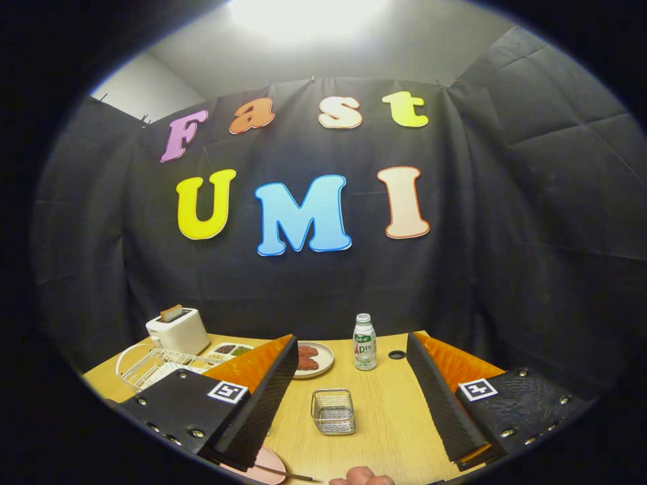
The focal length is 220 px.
(1) the depth at the point at (459, 135)?
Solution: Approximately 701mm.
(2) distance from camera to the white toaster at (178, 329)?
Solution: Approximately 526mm.
(3) which of the point at (241, 250) and the small bottle at (364, 342) does the camera see from farther away
Solution: The point at (241, 250).
(4) Would you say the point at (509, 197) or the point at (412, 131) is farther from the camera?
Solution: The point at (412, 131).
